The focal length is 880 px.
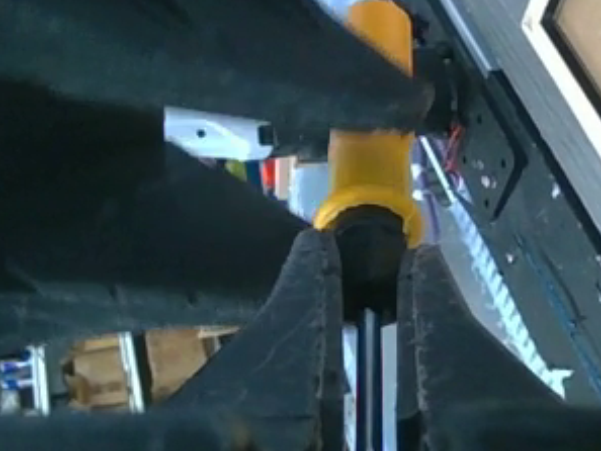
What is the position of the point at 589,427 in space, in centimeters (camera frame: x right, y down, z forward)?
(1.1, 0.8, 3.4)

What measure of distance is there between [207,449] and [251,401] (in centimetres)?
4.6

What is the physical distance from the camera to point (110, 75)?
0.142 m

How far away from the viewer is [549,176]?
0.515 meters

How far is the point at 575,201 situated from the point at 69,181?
0.366 metres

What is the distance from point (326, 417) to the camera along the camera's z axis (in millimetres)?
76

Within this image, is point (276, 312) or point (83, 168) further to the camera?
point (83, 168)

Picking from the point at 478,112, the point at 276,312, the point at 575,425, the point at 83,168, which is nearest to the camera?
the point at 575,425

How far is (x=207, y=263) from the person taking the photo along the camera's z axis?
181 millimetres

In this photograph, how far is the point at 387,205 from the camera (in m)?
0.151

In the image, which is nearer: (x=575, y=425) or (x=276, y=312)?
(x=575, y=425)

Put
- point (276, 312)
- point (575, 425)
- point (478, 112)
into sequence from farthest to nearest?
point (478, 112) → point (276, 312) → point (575, 425)

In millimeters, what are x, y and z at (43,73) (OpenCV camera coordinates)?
(-40, -24, 143)

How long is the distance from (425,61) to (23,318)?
463mm

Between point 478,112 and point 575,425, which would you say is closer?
point 575,425

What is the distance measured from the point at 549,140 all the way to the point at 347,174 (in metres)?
0.384

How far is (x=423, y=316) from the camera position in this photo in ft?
0.338

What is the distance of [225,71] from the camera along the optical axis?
14.0 centimetres

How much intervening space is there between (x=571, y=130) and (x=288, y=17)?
0.365 meters

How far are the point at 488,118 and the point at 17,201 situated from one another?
0.423 metres

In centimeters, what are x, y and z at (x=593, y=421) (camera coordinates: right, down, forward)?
(1.1, 0.8, 3.4)

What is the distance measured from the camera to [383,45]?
162mm

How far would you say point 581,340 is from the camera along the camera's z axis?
508mm
